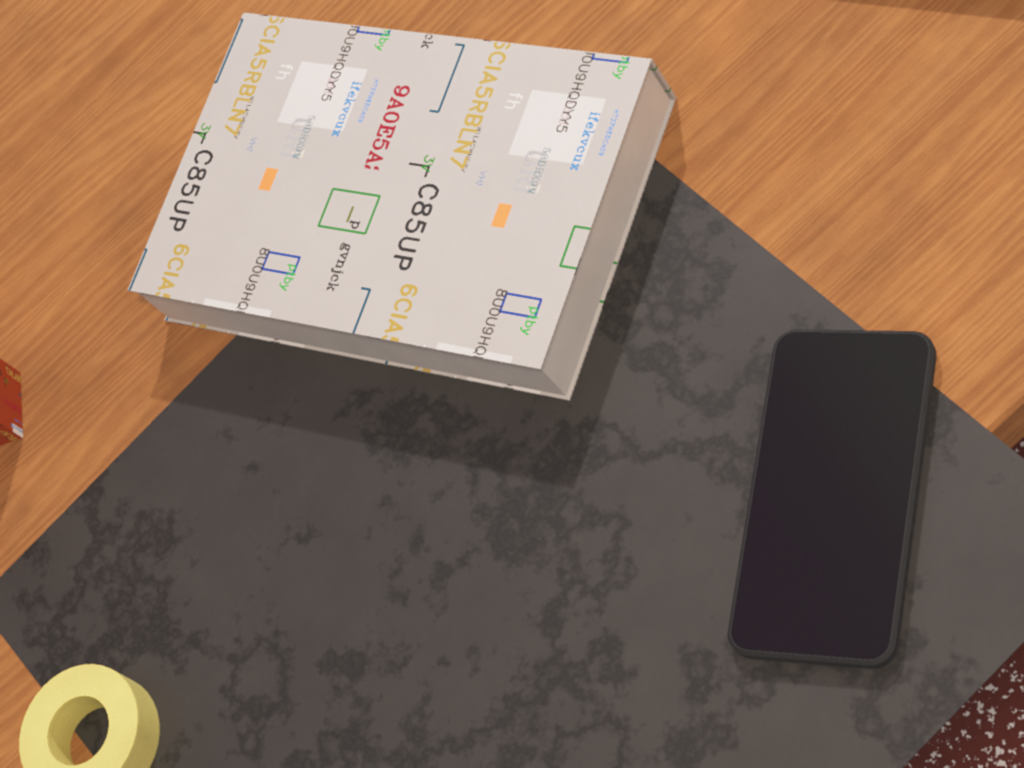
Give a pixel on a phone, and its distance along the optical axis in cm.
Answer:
[834,498], 91.6 cm

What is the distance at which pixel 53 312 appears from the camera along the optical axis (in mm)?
1129

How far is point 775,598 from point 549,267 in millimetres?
180

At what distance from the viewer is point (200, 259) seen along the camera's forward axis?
3.472 feet

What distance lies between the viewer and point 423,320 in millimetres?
995

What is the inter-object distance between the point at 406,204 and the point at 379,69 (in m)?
0.078

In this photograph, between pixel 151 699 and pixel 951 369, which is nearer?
pixel 951 369

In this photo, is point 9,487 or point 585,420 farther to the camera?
point 9,487

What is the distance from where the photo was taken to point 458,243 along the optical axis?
3.296 ft

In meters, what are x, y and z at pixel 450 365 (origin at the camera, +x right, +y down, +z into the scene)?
(-0.028, -0.008, 1.009)

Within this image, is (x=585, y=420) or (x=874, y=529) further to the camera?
(x=585, y=420)

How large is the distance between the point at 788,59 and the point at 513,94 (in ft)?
0.414

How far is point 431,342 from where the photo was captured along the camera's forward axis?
0.989m

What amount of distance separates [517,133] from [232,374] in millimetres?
182

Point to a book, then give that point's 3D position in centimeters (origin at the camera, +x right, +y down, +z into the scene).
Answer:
(409, 198), at (-4.7, -8.5, 102.5)

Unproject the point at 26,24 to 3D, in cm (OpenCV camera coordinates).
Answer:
(-26.4, -19.5, 121.8)

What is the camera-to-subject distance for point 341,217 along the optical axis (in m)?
1.036

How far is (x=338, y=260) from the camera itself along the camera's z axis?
3.369 feet

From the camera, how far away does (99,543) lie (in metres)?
1.060
